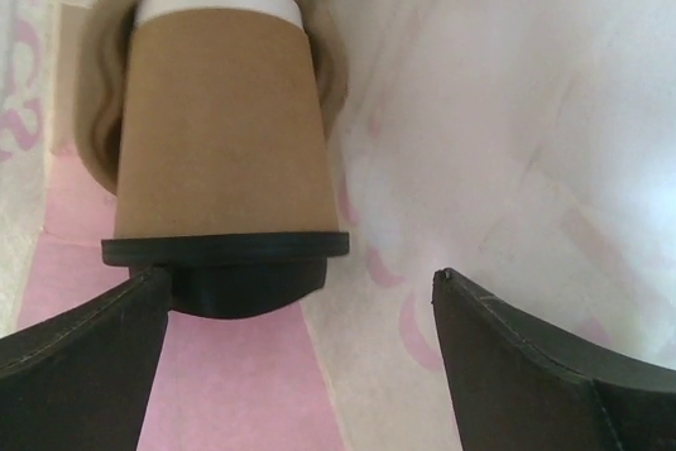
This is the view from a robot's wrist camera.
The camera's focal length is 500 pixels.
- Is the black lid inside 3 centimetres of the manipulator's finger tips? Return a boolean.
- True
